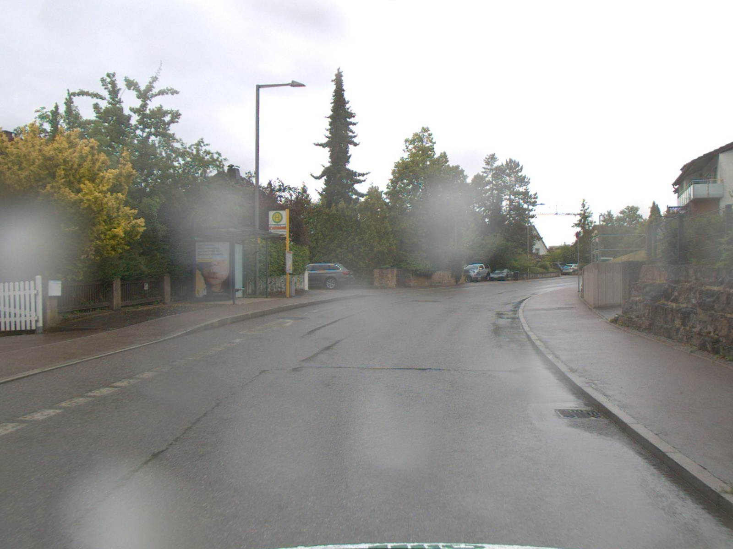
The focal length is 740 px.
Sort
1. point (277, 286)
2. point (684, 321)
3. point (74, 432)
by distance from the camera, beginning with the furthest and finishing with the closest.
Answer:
1. point (277, 286)
2. point (684, 321)
3. point (74, 432)

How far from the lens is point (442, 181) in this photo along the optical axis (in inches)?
2183

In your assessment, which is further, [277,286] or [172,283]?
[277,286]

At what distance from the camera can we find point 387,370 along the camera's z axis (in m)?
11.1

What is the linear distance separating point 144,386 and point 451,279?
167ft

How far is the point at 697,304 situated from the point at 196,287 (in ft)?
52.6

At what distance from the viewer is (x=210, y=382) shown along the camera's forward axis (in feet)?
32.3

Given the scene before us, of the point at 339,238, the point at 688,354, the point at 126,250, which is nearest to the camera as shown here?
the point at 688,354

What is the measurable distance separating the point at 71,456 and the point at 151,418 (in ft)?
5.06

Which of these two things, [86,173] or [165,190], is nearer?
[86,173]

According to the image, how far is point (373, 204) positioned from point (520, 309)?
22937 mm

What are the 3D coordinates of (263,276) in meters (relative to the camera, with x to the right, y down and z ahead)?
(-4.31, 0.06, 31.04)

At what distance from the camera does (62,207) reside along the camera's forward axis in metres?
16.2

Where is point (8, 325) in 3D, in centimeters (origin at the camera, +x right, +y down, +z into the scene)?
(-785, 106, 1644)

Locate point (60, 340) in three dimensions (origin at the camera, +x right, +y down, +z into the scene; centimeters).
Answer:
(-575, 119, 1409)

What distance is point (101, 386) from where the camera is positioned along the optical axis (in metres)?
9.17

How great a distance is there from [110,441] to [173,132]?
17189mm

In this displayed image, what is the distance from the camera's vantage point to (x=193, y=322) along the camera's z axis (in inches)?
671

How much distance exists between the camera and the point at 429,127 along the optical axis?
186 ft

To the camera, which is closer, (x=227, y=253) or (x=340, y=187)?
(x=227, y=253)

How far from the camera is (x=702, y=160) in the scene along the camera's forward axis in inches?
1991

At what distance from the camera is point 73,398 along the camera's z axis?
8.47 meters

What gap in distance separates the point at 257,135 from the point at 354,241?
1898 centimetres
